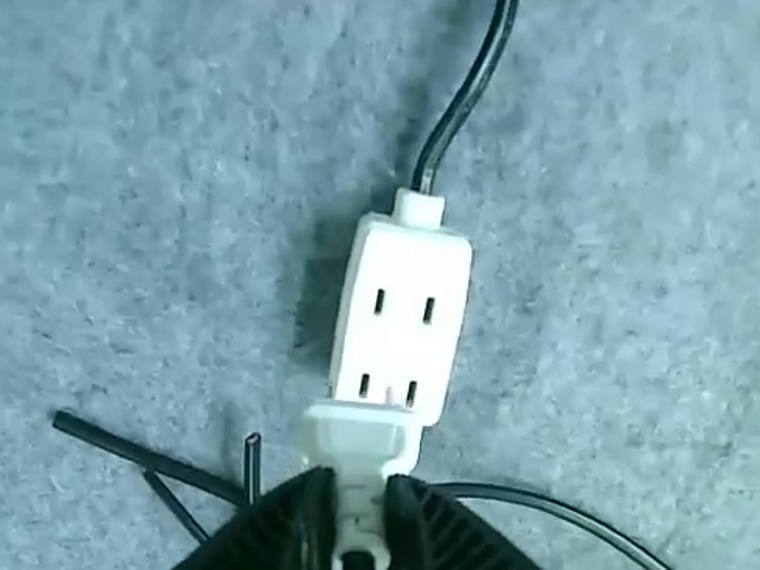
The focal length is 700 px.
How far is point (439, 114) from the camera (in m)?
0.18
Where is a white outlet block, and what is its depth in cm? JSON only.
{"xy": [398, 317], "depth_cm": 17.5}
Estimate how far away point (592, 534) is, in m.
0.23
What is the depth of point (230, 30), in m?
0.17
